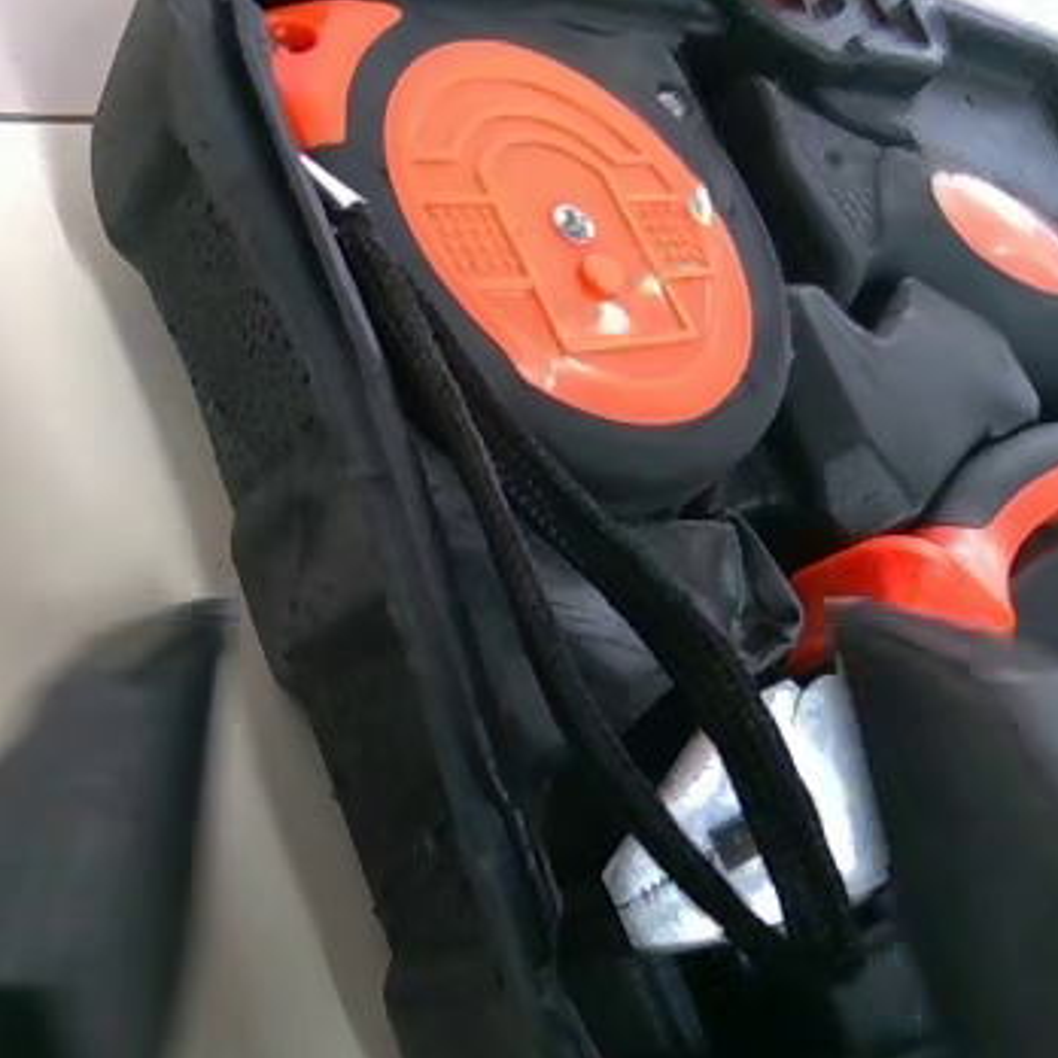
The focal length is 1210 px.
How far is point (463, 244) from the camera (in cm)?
11.3
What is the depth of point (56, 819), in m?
0.076
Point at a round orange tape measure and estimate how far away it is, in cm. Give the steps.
Position in the image: (573, 214)
Endpoints: (415, 14), (758, 436)
Apparent size = √((758 - 415)² + (436 - 14)²) = 544 px
Real size ≈ 5.7 cm
Depth = focal length × real size / apparent size = 1210 × 5.7 / 544 = 12.7 cm
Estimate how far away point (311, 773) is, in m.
0.115
